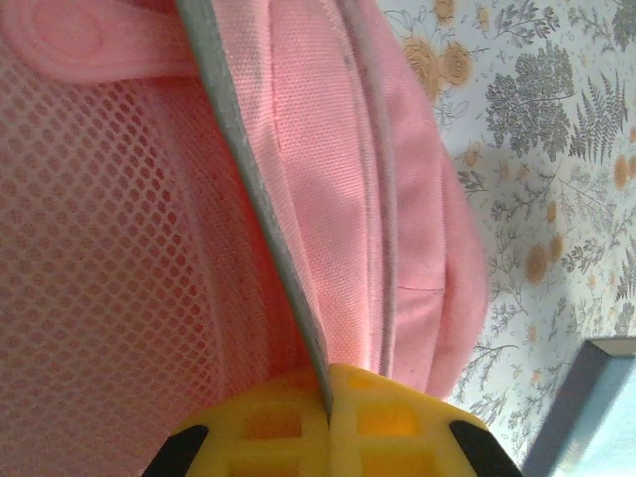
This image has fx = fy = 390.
Prompt: How far is point (230, 57) from me, looking through this camera (centimetres)?
Response: 6.9 cm

Prompt: Given point (236, 150) and point (573, 26), return the one closer to the camera.
Response: Point (236, 150)

Prompt: What's the range from the camera to point (229, 260) (centimetres)?
Response: 8.5 cm

Prompt: Please report the distance between the lens and point (575, 36). Report lengths in centimetres.
Response: 37.4 cm

Prompt: Estimate the camera's range to point (604, 264). Report lengths in centimetres.
Response: 45.9 cm

